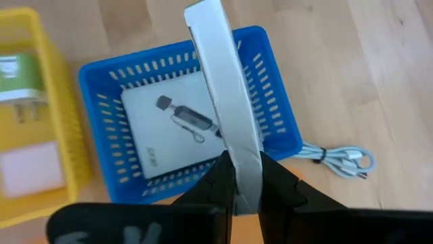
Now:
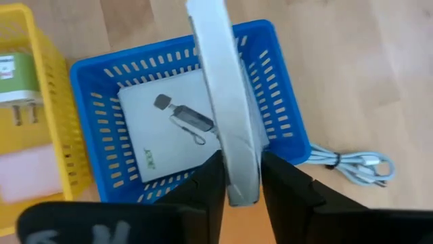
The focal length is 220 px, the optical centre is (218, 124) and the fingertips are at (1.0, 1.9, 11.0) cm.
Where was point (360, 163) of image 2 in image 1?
[344, 157]
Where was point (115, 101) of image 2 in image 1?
[117, 102]
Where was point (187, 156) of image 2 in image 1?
[187, 153]
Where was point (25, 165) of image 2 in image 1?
[28, 161]
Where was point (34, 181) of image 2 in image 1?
[37, 176]
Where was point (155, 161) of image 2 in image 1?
[157, 159]
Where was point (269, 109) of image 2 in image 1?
[263, 108]
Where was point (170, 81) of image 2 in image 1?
[170, 83]
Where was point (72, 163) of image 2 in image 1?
[74, 159]
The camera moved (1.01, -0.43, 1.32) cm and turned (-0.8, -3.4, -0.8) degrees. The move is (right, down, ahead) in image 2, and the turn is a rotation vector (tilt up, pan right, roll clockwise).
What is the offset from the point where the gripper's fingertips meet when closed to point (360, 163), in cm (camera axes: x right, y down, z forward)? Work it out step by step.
In image 1: (344, 157)
Lens distortion: small
Corrected for the turn = (344, 157) rotated by (0.8, 3.4, 0.8) degrees = (361, 157)
Shift in y = 157 − 163 = -6 px, too small to triangulate
Depth by eye ≈ 21.6 cm
Right of the camera ≈ 14.1 cm
Down from the camera ≈ 3.8 cm
From the fingertips = (right, down, depth) − fingertips = (14.1, 3.8, 21.6) − (1.0, 1.9, 11.0) = (13.1, 1.9, 10.6) cm
If I closed now, would that point be between the fingertips? no
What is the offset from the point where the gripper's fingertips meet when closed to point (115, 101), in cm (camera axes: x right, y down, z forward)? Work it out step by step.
In image 1: (117, 102)
Lens distortion: small
Corrected for the turn = (117, 102) rotated by (0.8, 3.4, 0.8) degrees = (133, 98)
Shift in x = 133 − 115 = 18 px
Pixels from centre = 133 − 218 = -85 px
Depth = (focal length × move right − pixels from centre × move ahead) / shift = (220 × 1.01 − (-85) × 1.32) / 18 = (222.2 − (-112.2)) / 18 = 334.4 / 18 = 18.6 cm
Right of the camera = (x − centre x) × depth / focal length = (115 − 218) × 18.6 / 220 = -8.7 cm
Down from the camera = (y − centre y) × depth / focal length = (101 − 124) × 18.6 / 220 = -1.9 cm
From the fingertips = (right, down, depth) − fingertips = (-8.7, -1.9, 18.6) − (1.0, 1.9, 11.0) = (-9.7, -3.8, 7.6) cm
If I closed now, would that point be between the fingertips? no
